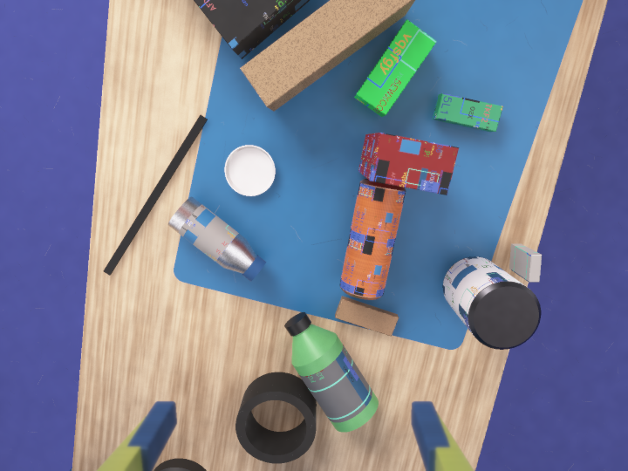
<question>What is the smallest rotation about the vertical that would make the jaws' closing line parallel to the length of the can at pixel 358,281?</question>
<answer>79°</answer>
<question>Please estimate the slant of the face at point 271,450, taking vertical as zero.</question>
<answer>1°</answer>
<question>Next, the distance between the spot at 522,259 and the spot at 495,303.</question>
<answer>9.9 cm</answer>
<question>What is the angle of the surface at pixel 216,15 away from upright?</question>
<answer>90°</answer>
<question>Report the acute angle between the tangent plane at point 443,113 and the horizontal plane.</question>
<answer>1°</answer>
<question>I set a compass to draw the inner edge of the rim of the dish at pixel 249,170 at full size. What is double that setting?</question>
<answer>5.7 cm</answer>
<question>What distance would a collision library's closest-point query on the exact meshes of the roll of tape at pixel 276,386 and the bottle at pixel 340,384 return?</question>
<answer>1.0 cm</answer>
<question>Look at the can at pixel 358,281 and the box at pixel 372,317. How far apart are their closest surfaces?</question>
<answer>1.6 cm</answer>
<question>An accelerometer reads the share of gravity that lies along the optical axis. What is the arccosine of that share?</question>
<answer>12°</answer>
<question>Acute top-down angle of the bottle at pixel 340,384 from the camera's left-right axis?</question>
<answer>59°</answer>
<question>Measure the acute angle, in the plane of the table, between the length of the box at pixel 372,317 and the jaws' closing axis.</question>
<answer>20°</answer>
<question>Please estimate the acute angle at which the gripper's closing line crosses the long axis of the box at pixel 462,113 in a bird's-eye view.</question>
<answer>13°</answer>
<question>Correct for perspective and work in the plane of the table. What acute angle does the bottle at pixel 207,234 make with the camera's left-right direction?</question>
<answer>39°</answer>
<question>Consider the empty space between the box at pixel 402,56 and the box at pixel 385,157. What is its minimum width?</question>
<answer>2.3 cm</answer>
